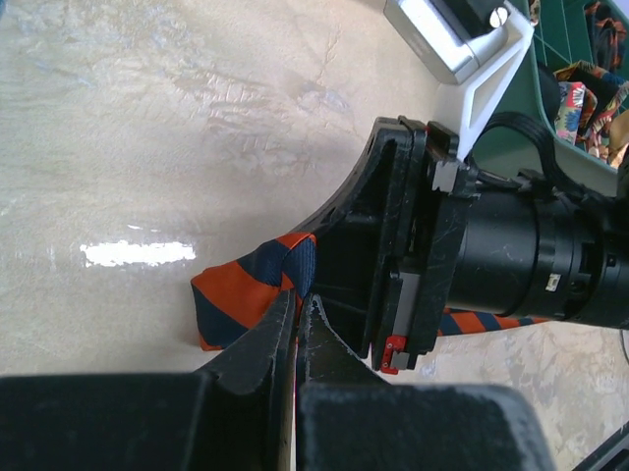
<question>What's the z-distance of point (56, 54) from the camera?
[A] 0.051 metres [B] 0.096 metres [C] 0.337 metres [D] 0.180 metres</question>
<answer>D</answer>
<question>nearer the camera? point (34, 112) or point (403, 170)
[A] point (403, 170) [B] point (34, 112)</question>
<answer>A</answer>
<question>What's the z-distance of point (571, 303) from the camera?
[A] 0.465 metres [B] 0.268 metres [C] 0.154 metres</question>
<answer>C</answer>
